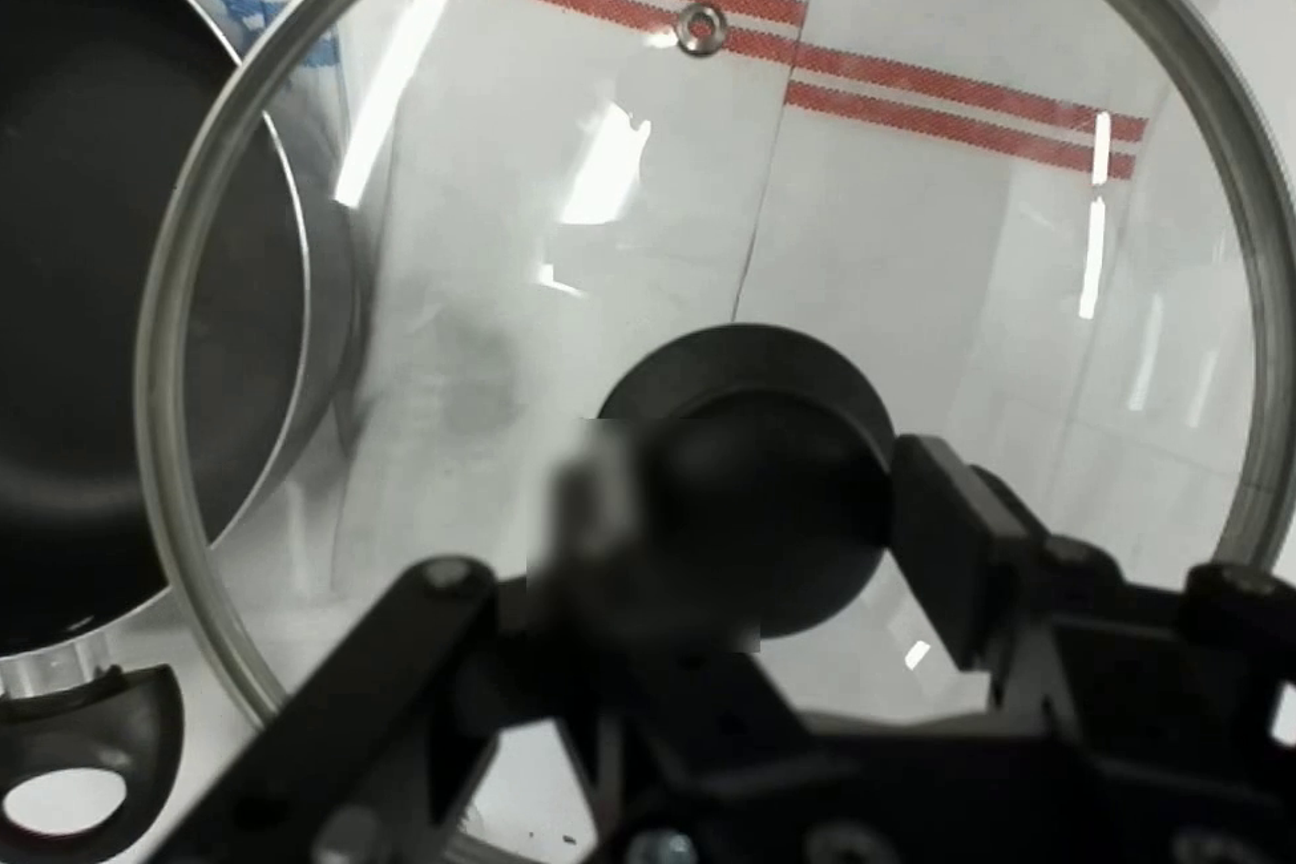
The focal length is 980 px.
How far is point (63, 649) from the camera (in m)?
0.313
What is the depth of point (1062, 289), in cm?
39.0
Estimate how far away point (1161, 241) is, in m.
0.389
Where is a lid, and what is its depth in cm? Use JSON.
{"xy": [869, 128], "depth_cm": 37.7}
